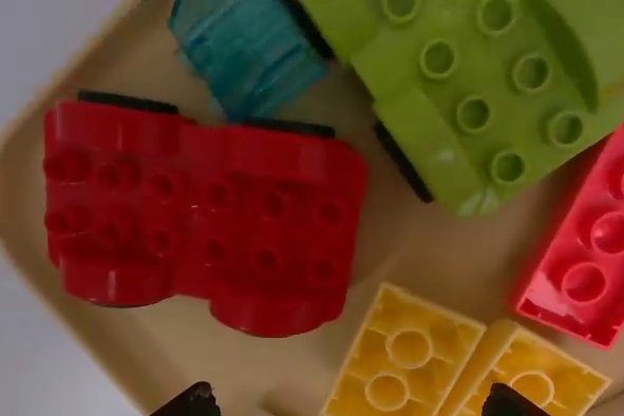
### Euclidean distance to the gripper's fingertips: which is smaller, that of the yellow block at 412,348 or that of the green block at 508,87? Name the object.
yellow block

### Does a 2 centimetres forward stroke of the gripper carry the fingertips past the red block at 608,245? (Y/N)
N

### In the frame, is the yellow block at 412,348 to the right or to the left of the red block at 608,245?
left

